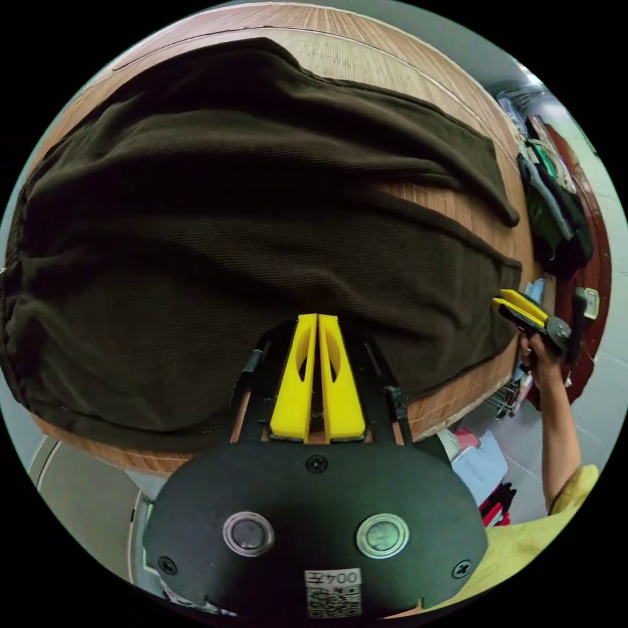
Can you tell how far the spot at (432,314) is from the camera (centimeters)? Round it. around 18 cm
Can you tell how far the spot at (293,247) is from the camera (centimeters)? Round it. around 13 cm
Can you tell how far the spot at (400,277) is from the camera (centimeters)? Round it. around 16 cm
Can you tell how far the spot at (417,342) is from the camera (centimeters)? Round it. around 18 cm
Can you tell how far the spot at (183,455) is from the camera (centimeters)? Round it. around 14 cm
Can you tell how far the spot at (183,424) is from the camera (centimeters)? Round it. around 13 cm
